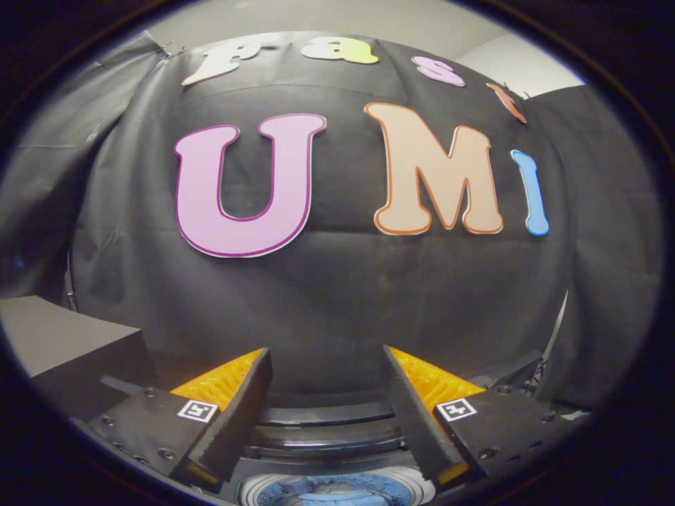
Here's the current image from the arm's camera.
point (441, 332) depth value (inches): 15.4
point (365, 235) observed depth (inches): 14.2
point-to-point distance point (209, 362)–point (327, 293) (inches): 11.4
